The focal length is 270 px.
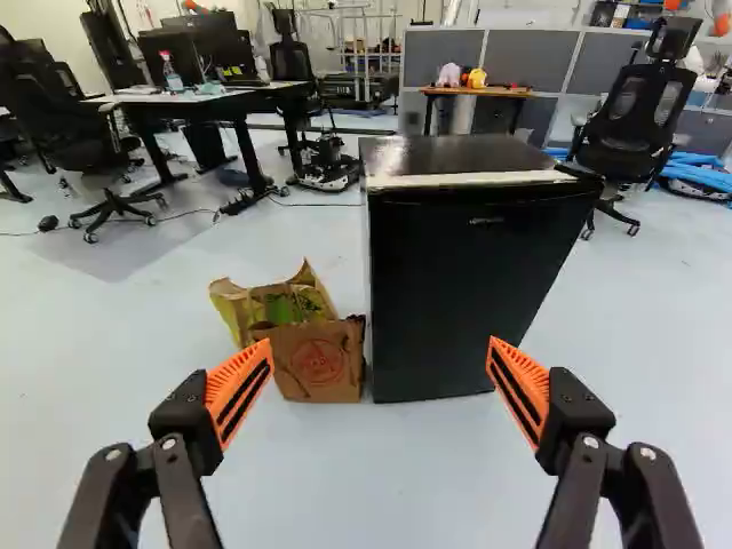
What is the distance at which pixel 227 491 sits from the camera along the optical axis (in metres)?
0.785

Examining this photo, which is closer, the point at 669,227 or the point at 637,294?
the point at 637,294

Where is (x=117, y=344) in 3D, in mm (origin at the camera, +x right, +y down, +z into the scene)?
(-1153, 263, 1190)

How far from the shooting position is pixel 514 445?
87.8 cm

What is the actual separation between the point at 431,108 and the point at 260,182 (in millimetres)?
1865

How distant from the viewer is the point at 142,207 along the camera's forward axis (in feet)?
7.413

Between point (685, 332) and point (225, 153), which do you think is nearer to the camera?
point (685, 332)

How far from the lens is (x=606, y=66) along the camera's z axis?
8.104ft

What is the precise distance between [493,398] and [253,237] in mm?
1719

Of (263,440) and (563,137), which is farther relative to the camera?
(563,137)

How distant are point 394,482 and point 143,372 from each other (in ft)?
3.462

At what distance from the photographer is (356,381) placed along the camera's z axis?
3.157 feet

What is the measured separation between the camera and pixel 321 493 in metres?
0.783

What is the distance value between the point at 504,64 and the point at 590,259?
7.193 ft

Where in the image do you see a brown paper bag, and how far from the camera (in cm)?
(315, 357), 92.3 cm

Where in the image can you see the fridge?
(469, 275)

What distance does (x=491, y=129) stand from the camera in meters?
3.035

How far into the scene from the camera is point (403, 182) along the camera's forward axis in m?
0.513

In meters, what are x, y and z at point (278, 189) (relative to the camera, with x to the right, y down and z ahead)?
(-0.879, -0.857, 2.427)
